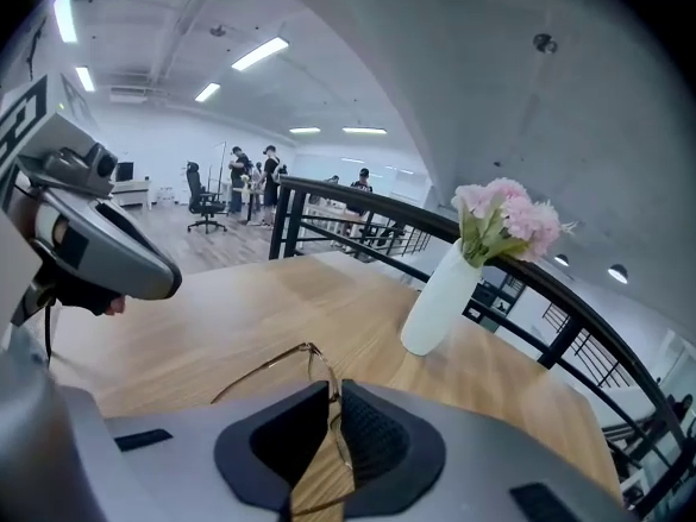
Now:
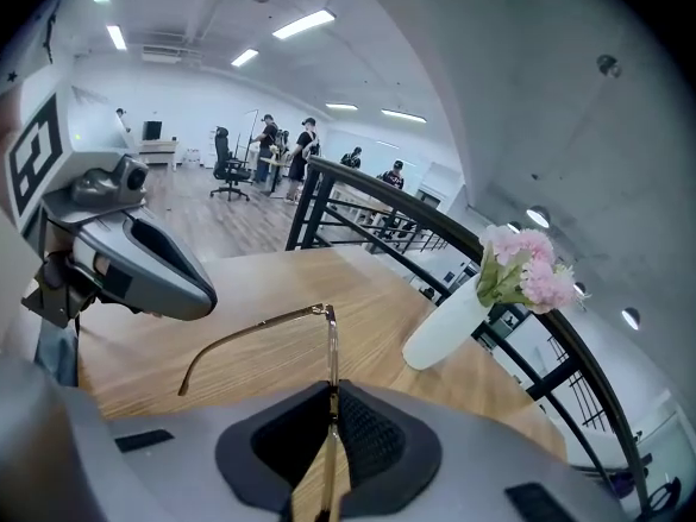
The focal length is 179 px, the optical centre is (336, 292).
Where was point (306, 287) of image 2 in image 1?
[289, 290]
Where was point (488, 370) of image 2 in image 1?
[494, 345]
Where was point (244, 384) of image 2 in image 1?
[229, 391]
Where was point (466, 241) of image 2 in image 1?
[444, 228]
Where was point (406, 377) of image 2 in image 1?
[409, 366]
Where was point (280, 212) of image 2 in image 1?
[258, 238]
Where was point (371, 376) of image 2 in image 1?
[369, 370]
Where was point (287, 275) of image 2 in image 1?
[268, 282]
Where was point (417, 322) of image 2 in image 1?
[409, 308]
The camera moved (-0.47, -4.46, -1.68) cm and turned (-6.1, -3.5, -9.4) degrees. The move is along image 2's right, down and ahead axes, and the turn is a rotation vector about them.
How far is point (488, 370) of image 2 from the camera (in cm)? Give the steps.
Match in image 1: (494, 345)
Lens distortion: too large to triangulate
Depth ~ 40.3 cm
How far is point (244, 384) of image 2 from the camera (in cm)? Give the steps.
Match in image 1: (229, 391)
Lens distortion: too large to triangulate
Depth ~ 19.2 cm
